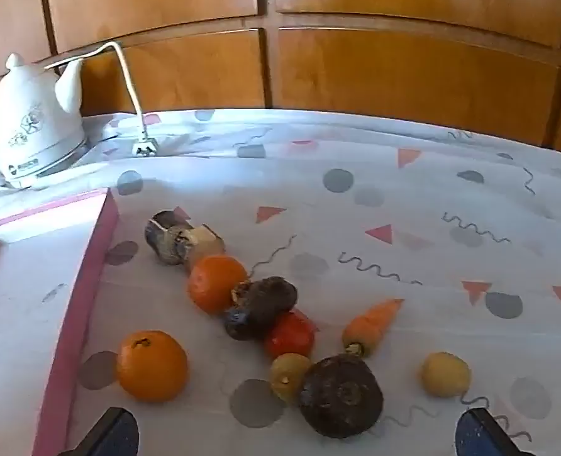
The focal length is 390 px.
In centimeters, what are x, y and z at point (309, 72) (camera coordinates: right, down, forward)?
(3.7, -21.2, 49.3)

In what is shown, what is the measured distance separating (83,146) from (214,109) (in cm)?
21.7

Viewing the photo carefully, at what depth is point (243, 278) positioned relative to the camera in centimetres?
24.8

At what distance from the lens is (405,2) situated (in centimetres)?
40.5

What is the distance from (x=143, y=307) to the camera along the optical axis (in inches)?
10.35

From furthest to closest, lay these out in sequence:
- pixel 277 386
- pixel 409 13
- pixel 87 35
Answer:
1. pixel 87 35
2. pixel 409 13
3. pixel 277 386

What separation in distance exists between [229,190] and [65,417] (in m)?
0.271

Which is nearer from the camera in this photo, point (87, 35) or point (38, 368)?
point (38, 368)

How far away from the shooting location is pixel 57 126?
0.491 m

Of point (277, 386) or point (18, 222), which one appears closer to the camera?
point (277, 386)

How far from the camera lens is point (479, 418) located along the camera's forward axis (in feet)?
0.279

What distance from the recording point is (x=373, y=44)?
44.9cm

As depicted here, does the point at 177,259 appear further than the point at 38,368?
Yes

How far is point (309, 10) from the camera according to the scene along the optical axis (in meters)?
0.444

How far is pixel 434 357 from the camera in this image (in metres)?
0.197

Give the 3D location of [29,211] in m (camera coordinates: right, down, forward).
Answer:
(-0.269, -0.030, 0.354)

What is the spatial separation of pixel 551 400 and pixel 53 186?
0.526 m

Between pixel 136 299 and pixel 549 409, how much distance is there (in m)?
0.294

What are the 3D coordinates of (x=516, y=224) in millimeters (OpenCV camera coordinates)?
(223, -12, 320)

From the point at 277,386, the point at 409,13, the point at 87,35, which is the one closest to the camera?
the point at 277,386

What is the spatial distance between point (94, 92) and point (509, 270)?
0.651 metres

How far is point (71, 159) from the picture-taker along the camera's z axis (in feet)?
1.733

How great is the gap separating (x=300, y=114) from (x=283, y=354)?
0.375 metres
